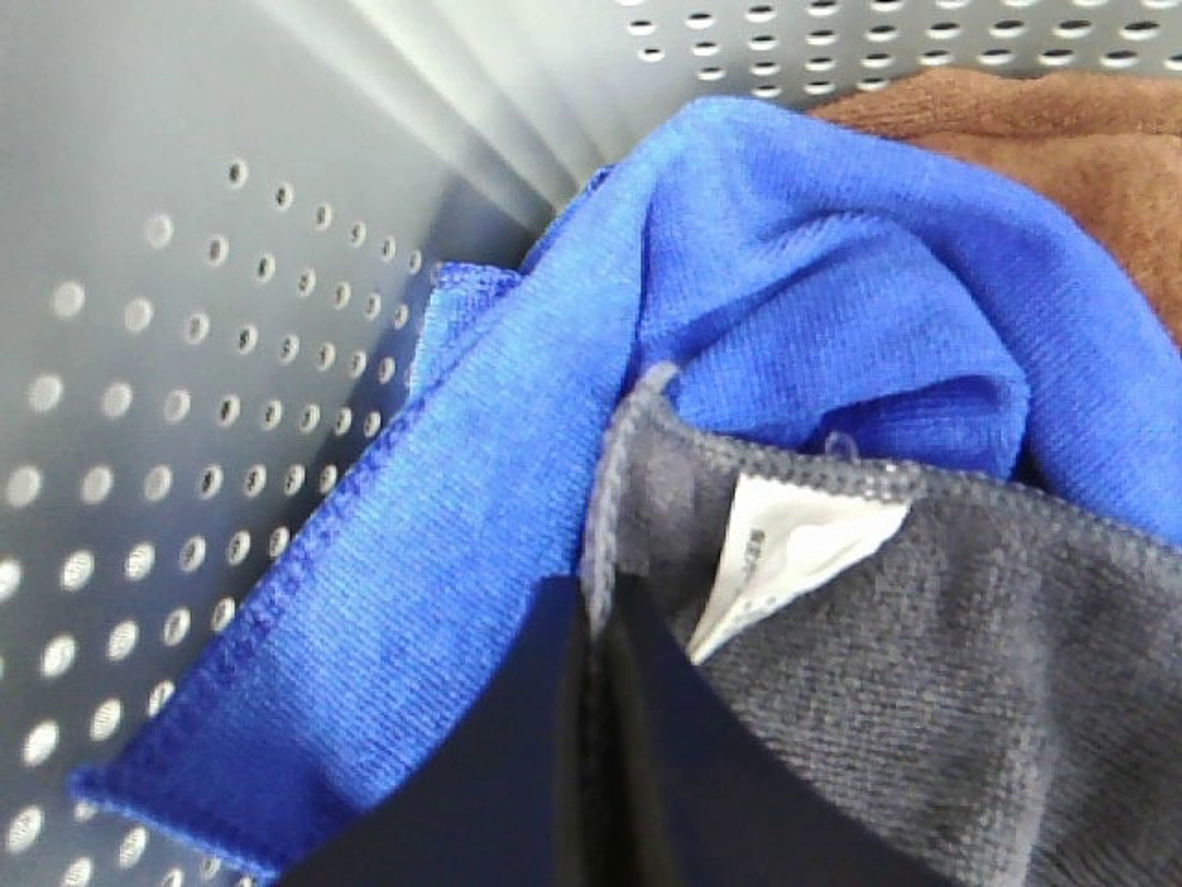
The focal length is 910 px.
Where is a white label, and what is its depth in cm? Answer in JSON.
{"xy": [785, 557], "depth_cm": 12.9}
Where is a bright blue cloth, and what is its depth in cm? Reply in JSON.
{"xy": [739, 315], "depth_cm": 14.5}
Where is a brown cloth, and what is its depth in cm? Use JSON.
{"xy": [1072, 150], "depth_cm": 16.6}
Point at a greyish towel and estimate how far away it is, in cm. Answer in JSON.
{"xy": [924, 668], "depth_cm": 12.4}
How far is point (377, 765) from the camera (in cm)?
13.1
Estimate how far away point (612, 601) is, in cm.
10.7
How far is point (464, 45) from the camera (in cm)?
14.6
